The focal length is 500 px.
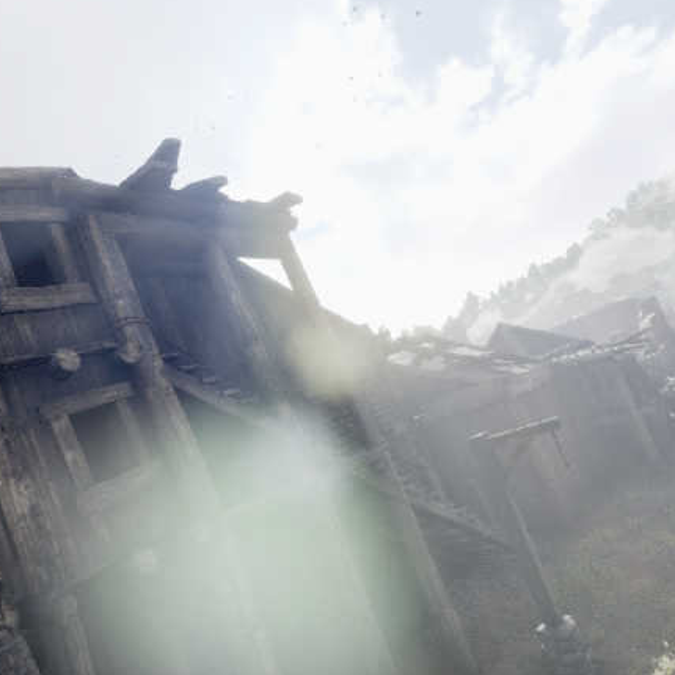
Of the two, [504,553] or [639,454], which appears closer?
[504,553]

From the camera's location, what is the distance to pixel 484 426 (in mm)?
17664

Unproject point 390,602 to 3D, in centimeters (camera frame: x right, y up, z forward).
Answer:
(132, -665, 1187)

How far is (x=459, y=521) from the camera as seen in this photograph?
458 inches

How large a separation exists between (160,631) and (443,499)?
6.80 metres

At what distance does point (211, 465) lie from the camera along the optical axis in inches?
383

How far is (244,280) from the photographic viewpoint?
1325 cm

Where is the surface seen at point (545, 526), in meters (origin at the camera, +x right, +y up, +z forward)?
(6.88, -6.33, 16.27)

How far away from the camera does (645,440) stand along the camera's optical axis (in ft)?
62.6

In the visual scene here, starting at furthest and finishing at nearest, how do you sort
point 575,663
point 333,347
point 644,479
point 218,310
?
1. point 644,479
2. point 218,310
3. point 333,347
4. point 575,663

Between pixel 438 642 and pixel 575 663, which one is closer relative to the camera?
pixel 575 663

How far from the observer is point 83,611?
9.12 metres

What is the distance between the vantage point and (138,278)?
10746 millimetres

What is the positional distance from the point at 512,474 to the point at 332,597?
887 cm

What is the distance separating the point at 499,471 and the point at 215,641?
234 inches

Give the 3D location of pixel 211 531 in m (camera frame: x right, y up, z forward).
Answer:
(-1.78, -2.74, 6.69)

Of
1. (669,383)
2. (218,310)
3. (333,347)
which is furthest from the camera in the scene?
(669,383)

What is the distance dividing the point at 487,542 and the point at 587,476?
28.4 ft

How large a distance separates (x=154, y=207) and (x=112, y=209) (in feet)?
2.81

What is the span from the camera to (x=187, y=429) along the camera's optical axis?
733 cm

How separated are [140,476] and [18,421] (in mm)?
1654

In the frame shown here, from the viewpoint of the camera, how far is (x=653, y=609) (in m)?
10.2

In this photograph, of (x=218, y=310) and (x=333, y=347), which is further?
(x=218, y=310)
